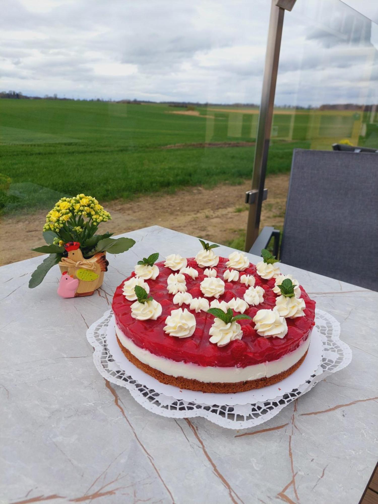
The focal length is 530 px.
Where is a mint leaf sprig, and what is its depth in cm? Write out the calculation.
Location: (226, 315)
Edge pixels: (207, 311), (250, 318)
Size in the image = sqrt((250 - 207)^2 + (318 - 311)^2) = 44 px
Real size ≈ 5.2 cm
Depth = focal length * real size / size in the image = 530 * 5.2 / 44 = 62.6 cm
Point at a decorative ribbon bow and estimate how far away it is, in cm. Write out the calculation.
Location: (77, 263)
Edge pixels: (60, 262), (95, 266)
Size in the image = sqrt((95 - 60)^2 + (266 - 262)^2) = 35 px
Real size ≈ 5.8 cm
Depth = focal length * real size / size in the image = 530 * 5.8 / 35 = 87.8 cm
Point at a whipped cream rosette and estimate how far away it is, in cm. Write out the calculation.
Location: (225, 326)
Edge pixels: (222, 345), (228, 308)
Size in the image = sqrt((228 - 222)^2 + (345 - 308)^2) = 37 px
Real size ≈ 4.7 cm
Depth = focal length * real size / size in the image = 530 * 4.7 / 37 = 67.3 cm
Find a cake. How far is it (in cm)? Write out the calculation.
Location: (213, 320)
Edge pixels: (114, 313), (312, 328)
Size in the image = sqrt((312 - 114)^2 + (328 - 313)^2) = 199 px
Real size ≈ 25.8 cm
Depth = focal length * real size / size in the image = 530 * 25.8 / 199 = 68.7 cm
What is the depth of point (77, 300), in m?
0.89
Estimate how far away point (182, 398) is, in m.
0.64
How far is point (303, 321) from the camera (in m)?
0.71
